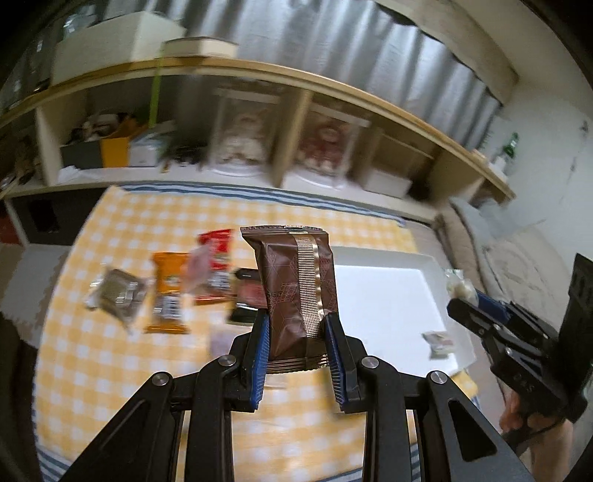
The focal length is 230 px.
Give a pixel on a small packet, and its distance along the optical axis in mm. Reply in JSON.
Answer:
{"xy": [439, 342], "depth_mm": 401}

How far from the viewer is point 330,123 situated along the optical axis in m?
0.579

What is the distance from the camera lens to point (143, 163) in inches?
19.85

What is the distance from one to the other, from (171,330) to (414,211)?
76.8cm

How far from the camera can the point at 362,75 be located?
0.598 meters

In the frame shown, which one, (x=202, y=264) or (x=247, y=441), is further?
(x=202, y=264)

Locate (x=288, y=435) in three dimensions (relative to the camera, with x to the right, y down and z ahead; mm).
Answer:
(-6, 226, 243)

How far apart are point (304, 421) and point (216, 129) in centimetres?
61.4

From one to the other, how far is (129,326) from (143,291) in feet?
0.187

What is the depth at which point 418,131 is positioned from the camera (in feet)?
1.590

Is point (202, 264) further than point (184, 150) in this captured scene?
No

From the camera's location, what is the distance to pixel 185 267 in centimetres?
34.1

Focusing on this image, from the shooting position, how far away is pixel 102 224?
333mm

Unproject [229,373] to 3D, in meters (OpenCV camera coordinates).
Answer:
(-0.021, 0.038, 0.072)

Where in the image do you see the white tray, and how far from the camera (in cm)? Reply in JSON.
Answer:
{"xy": [392, 296], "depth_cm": 45.6}

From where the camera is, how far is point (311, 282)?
115mm

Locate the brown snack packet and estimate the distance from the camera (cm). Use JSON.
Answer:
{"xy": [296, 292], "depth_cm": 11.1}

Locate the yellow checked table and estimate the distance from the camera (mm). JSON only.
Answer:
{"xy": [111, 352], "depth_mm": 232}

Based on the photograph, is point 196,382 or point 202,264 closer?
point 196,382

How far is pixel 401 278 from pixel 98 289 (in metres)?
0.586

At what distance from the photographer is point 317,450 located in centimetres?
23.4
